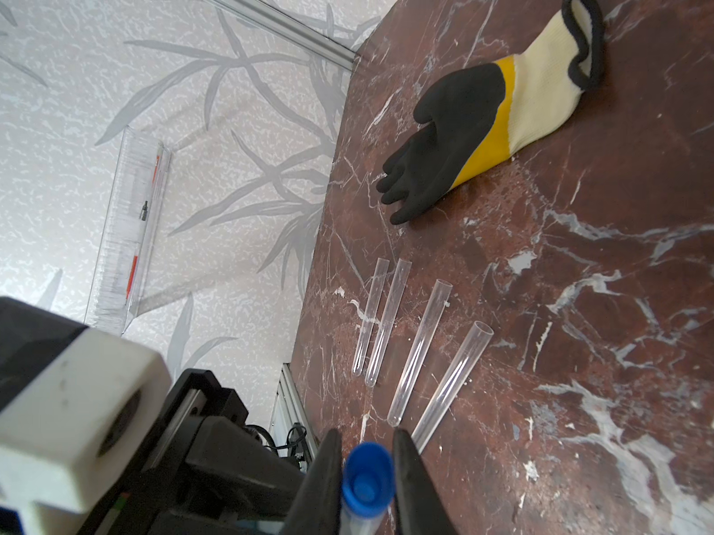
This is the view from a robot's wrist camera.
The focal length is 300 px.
(1) Which is the closer of the two, point (228, 86) or point (558, 41)?
Solution: point (558, 41)
(2) Which is the closer of the two, point (317, 84) or point (398, 465)?
Solution: point (398, 465)
(3) Which is the closer of the two, point (539, 108) or point (184, 336)?
Solution: point (539, 108)
(4) How far from the camera would you say point (294, 284) is in meters? Roughly is fine.
Solution: 0.76
